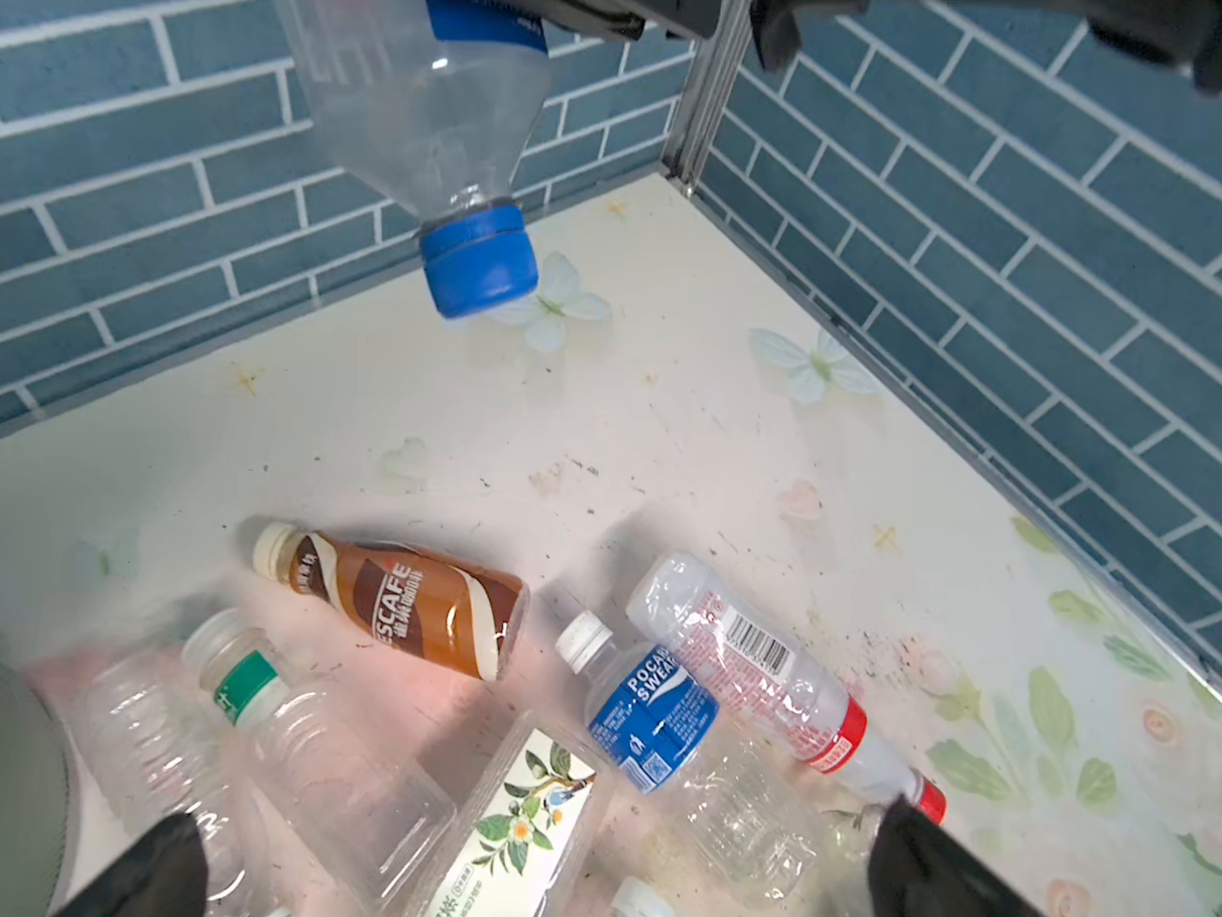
If the gripper traveled in a straight line from the camera to each object, which trip would be shorter, the blue cap located at [482, 269] or the brown bottle located at [435, 605]? Answer in JSON.
=> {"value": "the blue cap"}
If the length of the brown bottle located at [435, 605] is found by multiplying the length of the blue cap located at [482, 269] by some factor, would a factor smaller than 1 be wrong? Answer in JSON.
=> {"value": "yes"}
If a short strip of tape had to go all the way around its width, which is it less likely to reach around, the blue cap located at [482, 269] or the brown bottle located at [435, 605]? Answer in JSON.
=> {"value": "the brown bottle"}
